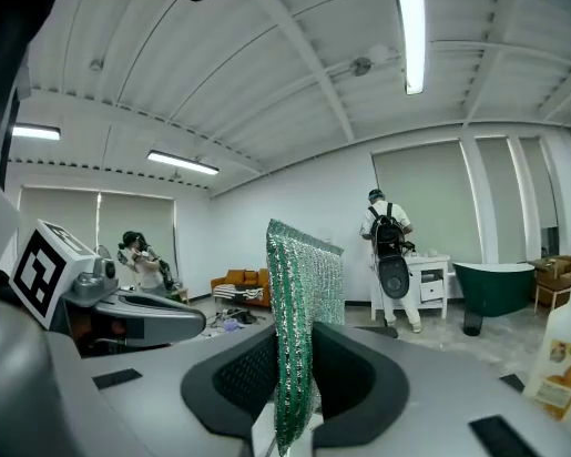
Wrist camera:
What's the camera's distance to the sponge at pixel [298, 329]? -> Its depth is about 3.5 inches.
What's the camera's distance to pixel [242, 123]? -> Its depth is about 86.2 inches.
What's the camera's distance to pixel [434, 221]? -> Its depth is about 77.9 inches.
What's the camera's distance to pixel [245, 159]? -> Its depth is about 120.1 inches.
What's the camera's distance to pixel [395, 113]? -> Its depth is about 77.6 inches.
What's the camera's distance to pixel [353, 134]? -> Its depth is about 93.0 inches.
